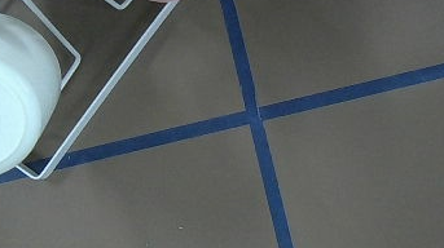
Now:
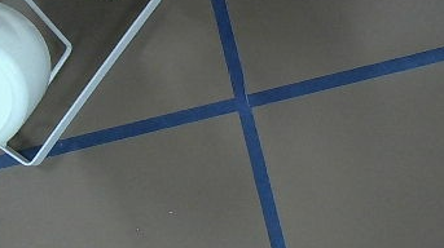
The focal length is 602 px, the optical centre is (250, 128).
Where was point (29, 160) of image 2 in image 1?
[37, 174]
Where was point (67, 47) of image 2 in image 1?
[76, 57]
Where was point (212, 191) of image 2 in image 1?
[223, 206]
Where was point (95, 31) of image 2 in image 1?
[104, 41]
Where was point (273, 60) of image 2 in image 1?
[285, 72]
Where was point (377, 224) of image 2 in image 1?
[390, 239]
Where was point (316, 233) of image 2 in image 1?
out of view
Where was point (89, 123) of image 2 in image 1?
[98, 135]
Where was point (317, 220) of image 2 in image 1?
[330, 235]
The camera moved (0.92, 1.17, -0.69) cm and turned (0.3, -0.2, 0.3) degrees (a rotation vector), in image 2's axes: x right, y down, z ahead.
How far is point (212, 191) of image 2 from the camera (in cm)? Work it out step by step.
In image 1: (223, 206)
Lens distortion: small
Without the rotation = (223, 206) rotated by (-0.3, 0.2, -0.3) degrees = (226, 209)
Disparity in y = 209 − 191 = 18 px
Pixels from centre = 209 − 128 = 81 px
Depth = (focal length × move down − pixels from centre × move ahead) ÷ disparity = (602 × 1.17 − 81 × (-0.69)) ÷ 18 = (704.34 − (-55.89)) ÷ 18 = 760.23 ÷ 18 = 42.2 cm
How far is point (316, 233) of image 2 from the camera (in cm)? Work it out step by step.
In image 1: out of view, so can't triangulate
Depth ≈ 41.8 cm
